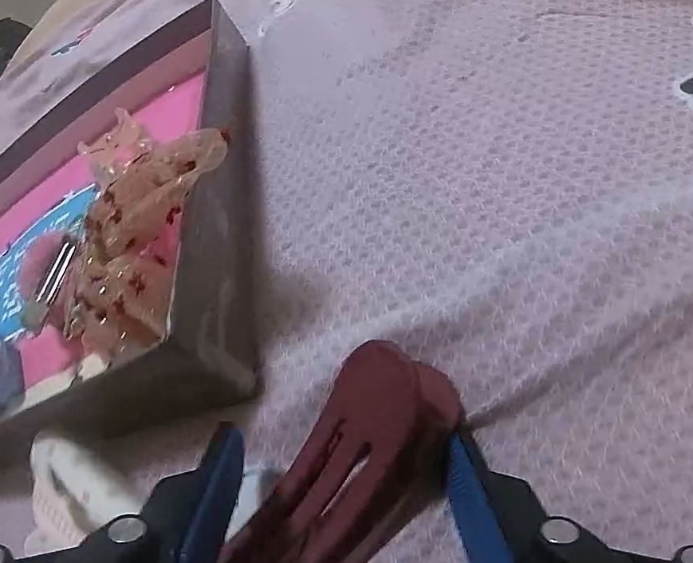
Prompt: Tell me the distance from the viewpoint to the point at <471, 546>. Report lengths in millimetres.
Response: 81 mm

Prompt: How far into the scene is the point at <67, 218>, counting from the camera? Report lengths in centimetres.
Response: 24.7 cm

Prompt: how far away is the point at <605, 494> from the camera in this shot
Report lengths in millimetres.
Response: 84 mm

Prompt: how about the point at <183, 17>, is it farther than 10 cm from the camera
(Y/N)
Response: Y

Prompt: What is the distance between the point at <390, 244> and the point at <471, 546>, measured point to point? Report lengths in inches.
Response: 3.5 in

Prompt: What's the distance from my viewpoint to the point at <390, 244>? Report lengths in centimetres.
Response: 14.4 cm

